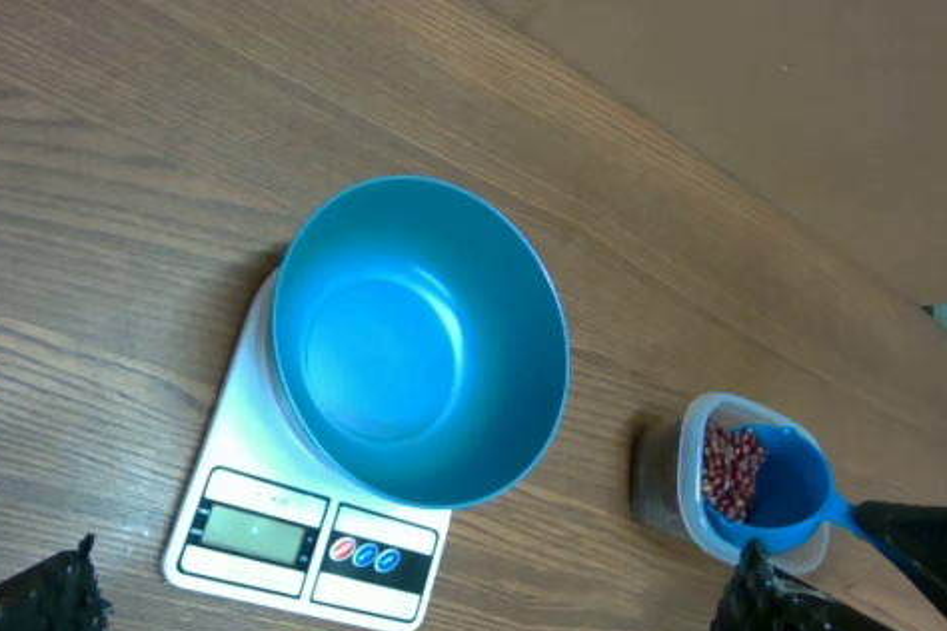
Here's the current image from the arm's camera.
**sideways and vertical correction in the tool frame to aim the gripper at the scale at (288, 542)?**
Left 7.1 centimeters / down 16.8 centimeters.

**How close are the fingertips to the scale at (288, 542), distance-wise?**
Around 26.9 centimeters.

